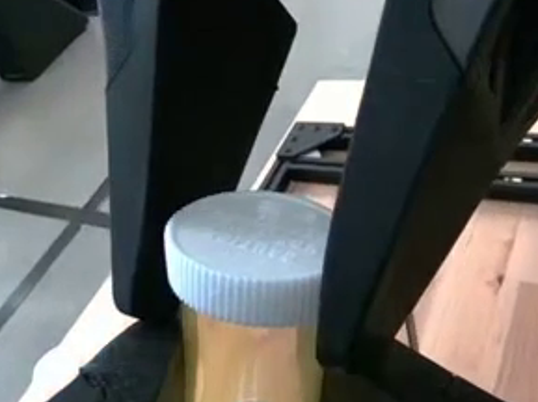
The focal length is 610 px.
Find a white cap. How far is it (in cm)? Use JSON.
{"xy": [244, 237], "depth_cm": 8.9}
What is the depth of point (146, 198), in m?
0.098
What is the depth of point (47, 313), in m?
1.971
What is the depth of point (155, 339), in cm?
8.6
